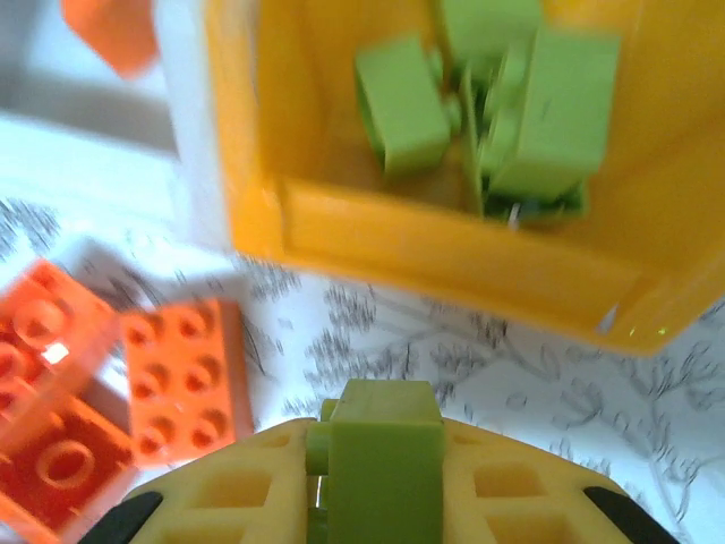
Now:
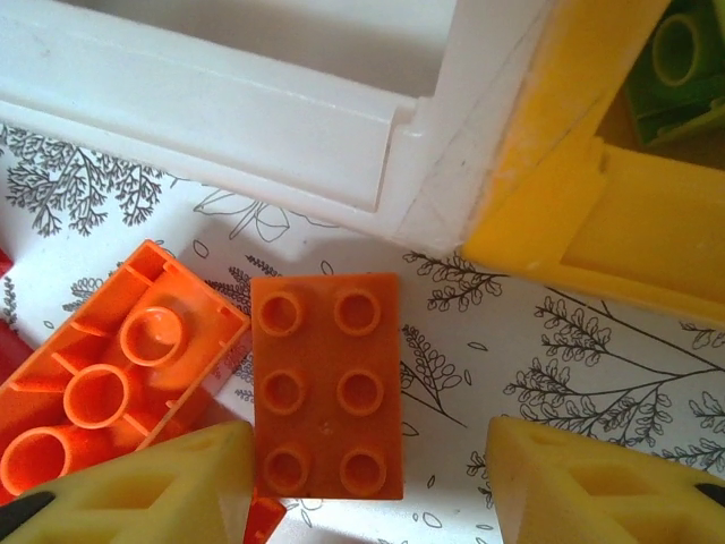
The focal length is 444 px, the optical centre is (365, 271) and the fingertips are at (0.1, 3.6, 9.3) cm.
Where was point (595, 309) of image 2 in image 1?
[364, 291]
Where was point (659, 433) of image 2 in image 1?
[412, 375]
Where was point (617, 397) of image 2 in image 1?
[382, 351]
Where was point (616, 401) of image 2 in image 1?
[381, 354]
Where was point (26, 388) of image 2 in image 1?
out of view
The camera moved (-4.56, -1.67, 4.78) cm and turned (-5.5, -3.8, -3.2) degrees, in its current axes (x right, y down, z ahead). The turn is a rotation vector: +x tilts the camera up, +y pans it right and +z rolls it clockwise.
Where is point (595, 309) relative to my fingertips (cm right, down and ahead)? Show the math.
In image 1: (364, 291)
Lens distortion: small
Corrected for the turn = (364, 291) rotated by (5.5, 3.8, 3.2) degrees = (394, 249)
Shift in x = 394 − 595 = -201 px
Pixels from centre = 394 − 365 = 29 px
Depth = (focal length × move right − pixels from centre × move ahead) / shift = (444 × (-4.56) − 29 × 4.78) / (-201) = (-2024.64 − 138.62) / (-201) = -2163.26 / (-201) = 10.8 cm
Right of the camera = (x − centre x) × depth / focal length = (595 − 365) × 10.8 / 444 = 5.6 cm
Down from the camera = (y − centre y) × depth / focal length = (309 − 271) × 10.8 / 444 = 0.9 cm
From the fingertips = (right, down, depth) − fingertips = (5.6, 0.9, 10.8) − (0.1, 3.6, 9.3) = (5.5, -2.7, 1.5) cm
If I closed now, would that point be between the fingertips? no
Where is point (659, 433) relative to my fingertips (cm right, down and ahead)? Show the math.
In image 1: (412, 375)
Lens distortion: small
Corrected for the turn = (412, 375) rotated by (5.5, 3.8, 3.2) degrees = (436, 335)
Shift in x = 436 − 659 = -223 px
Pixels from centre = 436 − 365 = 71 px
Depth = (focal length × move right − pixels from centre × move ahead) / shift = (444 × (-4.56) − 71 × 4.78) / (-223) = (-2024.64 − 339.38) / (-223) = -2364.02 / (-223) = 10.6 cm
Right of the camera = (x − centre x) × depth / focal length = (659 − 365) × 10.6 / 444 = 7.0 cm
Down from the camera = (y − centre y) × depth / focal length = (433 − 271) × 10.6 / 444 = 3.9 cm
From the fingertips = (right, down, depth) − fingertips = (7.0, 3.9, 10.6) − (0.1, 3.6, 9.3) = (6.9, 0.3, 1.3) cm
If I closed now, would that point be between the fingertips? no
